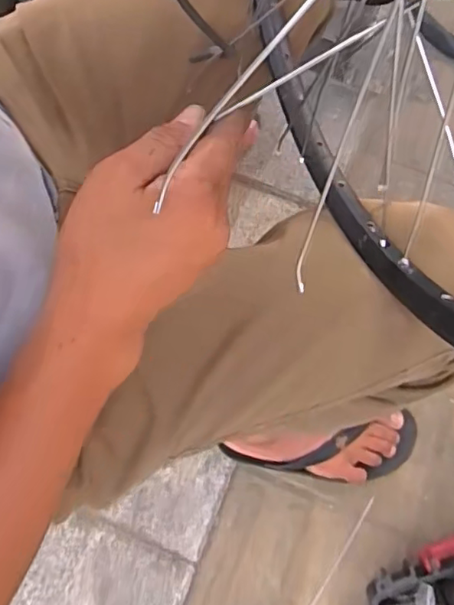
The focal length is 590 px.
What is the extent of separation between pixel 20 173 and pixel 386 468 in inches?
24.91

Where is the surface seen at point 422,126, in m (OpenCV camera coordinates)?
(0.333, -0.302, 0.934)

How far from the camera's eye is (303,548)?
83.9 cm

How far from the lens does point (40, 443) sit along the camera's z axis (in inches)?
13.79

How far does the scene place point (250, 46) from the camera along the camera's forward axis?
51.3 centimetres

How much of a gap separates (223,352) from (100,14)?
1.008ft

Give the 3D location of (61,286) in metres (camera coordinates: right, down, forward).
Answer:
(-0.087, -0.015, 0.335)

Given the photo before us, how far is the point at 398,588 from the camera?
769 mm

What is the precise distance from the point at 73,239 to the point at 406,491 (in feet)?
2.250

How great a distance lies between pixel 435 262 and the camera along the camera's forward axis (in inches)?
17.27

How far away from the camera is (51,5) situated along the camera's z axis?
1.573ft

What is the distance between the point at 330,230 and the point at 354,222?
2.1cm

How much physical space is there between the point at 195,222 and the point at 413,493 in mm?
665

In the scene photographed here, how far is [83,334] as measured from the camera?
34.3 centimetres

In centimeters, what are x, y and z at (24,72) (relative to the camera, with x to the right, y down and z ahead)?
(-16.7, -19.5, 47.4)

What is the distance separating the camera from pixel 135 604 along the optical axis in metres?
0.847

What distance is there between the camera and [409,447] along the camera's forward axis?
32.72 inches
